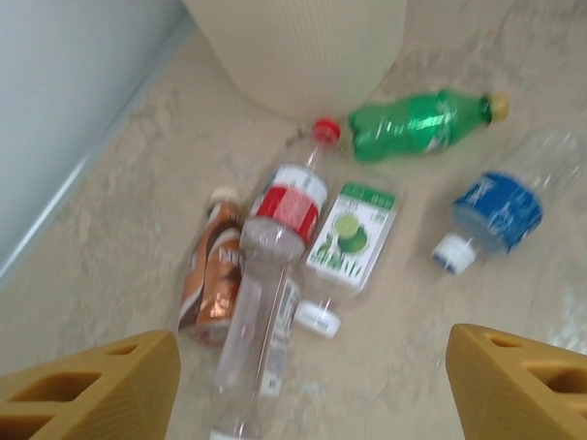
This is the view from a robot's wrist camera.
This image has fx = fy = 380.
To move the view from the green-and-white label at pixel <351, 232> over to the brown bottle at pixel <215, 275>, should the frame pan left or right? left
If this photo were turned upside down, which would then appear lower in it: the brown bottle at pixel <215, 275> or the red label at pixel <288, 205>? the red label
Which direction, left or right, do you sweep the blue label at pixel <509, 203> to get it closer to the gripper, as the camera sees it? left
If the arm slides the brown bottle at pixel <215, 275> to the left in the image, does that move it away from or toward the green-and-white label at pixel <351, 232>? away from
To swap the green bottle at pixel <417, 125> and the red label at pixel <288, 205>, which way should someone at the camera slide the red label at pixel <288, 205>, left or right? right
